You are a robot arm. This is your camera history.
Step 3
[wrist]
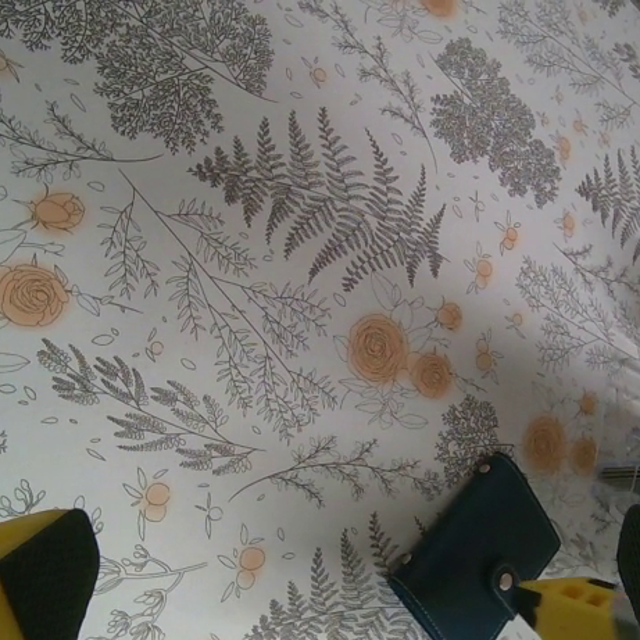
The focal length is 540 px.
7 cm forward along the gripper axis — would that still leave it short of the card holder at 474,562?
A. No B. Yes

B

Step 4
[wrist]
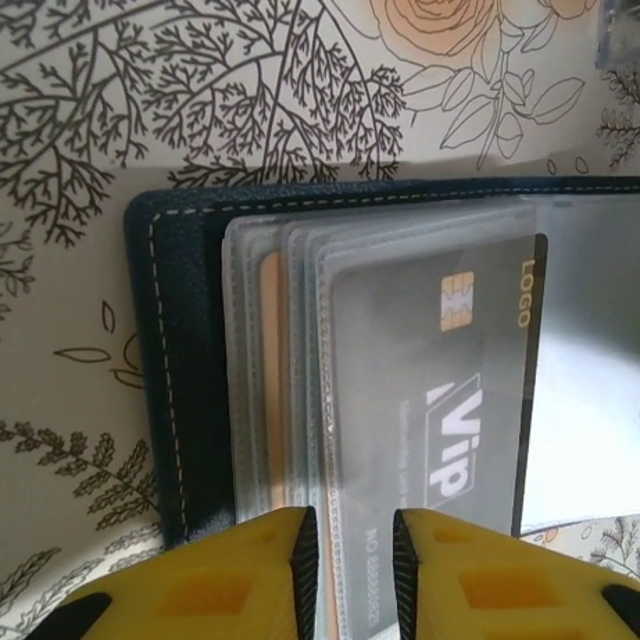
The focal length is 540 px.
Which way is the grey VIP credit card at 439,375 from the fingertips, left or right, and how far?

1.7 cm right

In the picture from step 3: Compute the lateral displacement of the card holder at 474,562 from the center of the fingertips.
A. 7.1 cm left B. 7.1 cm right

B

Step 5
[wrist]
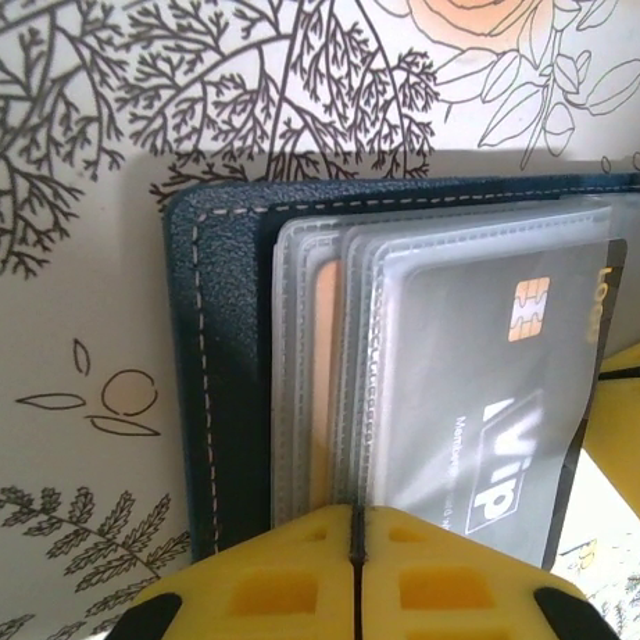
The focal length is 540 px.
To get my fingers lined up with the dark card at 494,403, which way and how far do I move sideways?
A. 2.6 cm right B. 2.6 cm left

A

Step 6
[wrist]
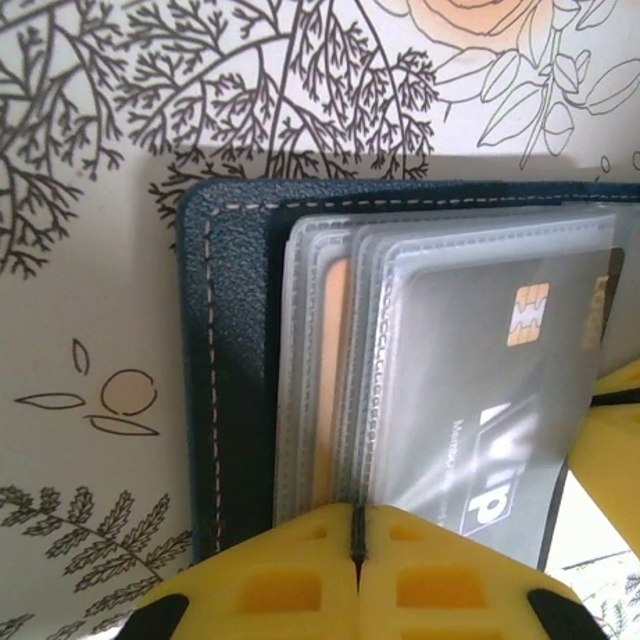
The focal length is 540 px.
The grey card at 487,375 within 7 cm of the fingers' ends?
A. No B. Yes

B

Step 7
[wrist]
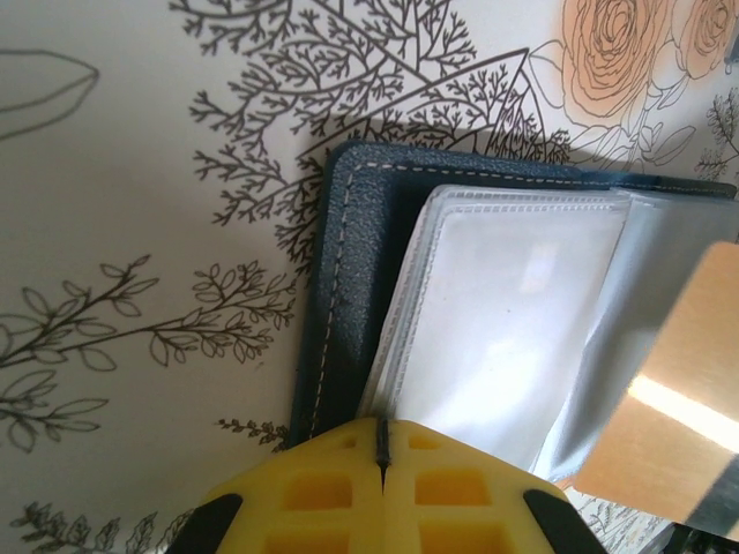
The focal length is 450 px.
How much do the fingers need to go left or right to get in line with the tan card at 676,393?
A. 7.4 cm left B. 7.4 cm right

B

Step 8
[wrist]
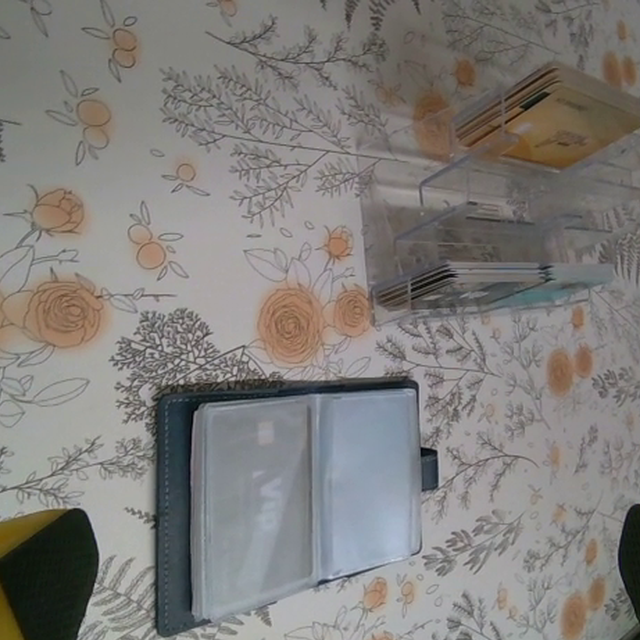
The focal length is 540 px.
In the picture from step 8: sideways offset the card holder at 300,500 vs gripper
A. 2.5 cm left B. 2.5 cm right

A

